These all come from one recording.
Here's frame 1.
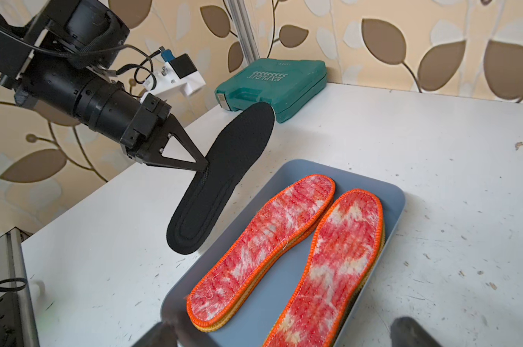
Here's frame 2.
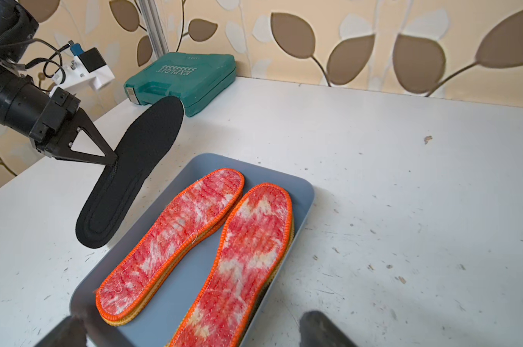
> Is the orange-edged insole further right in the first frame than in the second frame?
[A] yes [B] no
A
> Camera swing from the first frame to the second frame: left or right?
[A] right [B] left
A
